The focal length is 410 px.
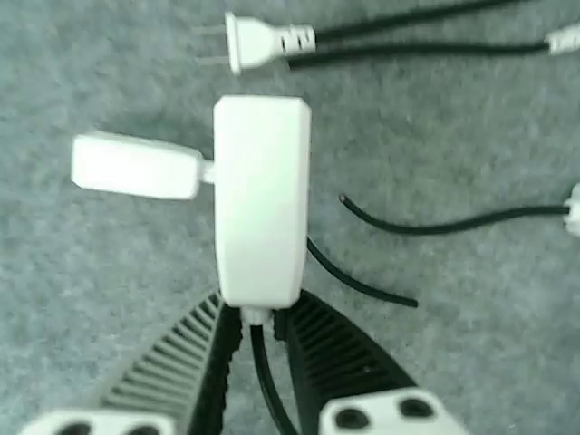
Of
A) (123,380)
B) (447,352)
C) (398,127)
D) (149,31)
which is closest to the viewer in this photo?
(123,380)

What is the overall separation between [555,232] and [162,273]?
0.694 ft

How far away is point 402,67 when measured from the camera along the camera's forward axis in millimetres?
200

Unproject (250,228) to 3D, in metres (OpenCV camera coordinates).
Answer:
(-0.009, 0.002, 0.095)

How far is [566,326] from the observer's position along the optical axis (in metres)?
0.237

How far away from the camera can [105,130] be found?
0.190 m

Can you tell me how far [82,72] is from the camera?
0.606 ft

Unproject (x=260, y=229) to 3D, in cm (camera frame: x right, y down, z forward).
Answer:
(-0.7, 0.3, 9.5)

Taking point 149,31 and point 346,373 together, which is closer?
point 346,373

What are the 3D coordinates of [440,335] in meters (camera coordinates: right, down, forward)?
(0.085, 0.066, 0.229)

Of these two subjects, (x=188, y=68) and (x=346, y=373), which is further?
(x=188, y=68)

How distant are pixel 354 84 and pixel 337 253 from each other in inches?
3.33

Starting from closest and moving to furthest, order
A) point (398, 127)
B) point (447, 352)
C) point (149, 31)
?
point (149, 31) → point (398, 127) → point (447, 352)

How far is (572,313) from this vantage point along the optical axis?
236 mm

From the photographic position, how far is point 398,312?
0.223 metres

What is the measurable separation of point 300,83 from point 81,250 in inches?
5.23

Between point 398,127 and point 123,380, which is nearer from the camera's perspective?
point 123,380

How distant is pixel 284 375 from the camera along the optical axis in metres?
0.223

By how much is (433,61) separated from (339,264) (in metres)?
0.111

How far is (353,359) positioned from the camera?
0.092 metres

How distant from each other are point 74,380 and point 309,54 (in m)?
0.200

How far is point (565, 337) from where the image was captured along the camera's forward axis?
23.8 centimetres

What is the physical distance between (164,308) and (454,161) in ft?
0.547
